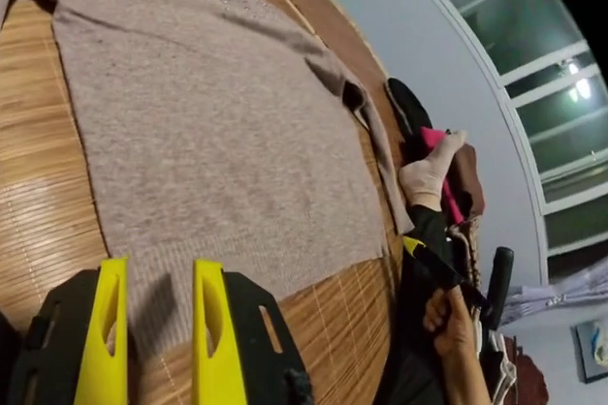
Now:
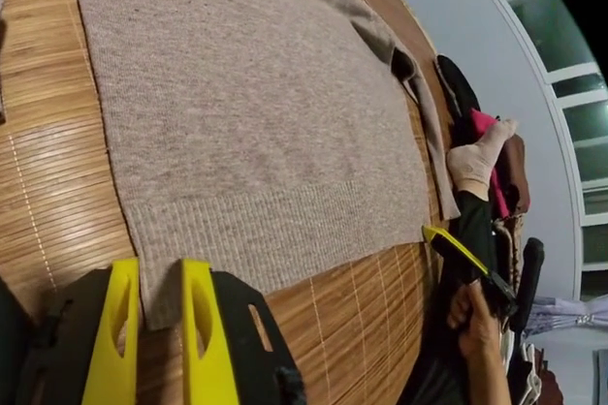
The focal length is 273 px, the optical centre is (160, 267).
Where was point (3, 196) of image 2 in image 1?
[0, 244]
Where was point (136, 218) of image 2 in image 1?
hidden
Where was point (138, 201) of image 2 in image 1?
[122, 246]
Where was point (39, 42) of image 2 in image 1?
[26, 95]
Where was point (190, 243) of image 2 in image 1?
[170, 280]
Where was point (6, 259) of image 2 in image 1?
[6, 303]
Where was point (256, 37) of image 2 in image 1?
[219, 86]
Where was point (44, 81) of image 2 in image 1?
[32, 136]
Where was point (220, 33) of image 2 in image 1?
[187, 85]
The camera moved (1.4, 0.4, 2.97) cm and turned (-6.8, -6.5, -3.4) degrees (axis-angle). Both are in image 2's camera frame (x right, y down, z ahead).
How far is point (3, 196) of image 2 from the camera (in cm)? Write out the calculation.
Same point in image 1: (0, 244)
Lens distortion: too large to triangulate
Estimated depth: about 19.3 cm
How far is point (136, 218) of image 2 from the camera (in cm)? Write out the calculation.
Same point in image 1: hidden, so can't triangulate
Estimated depth: about 21.7 cm
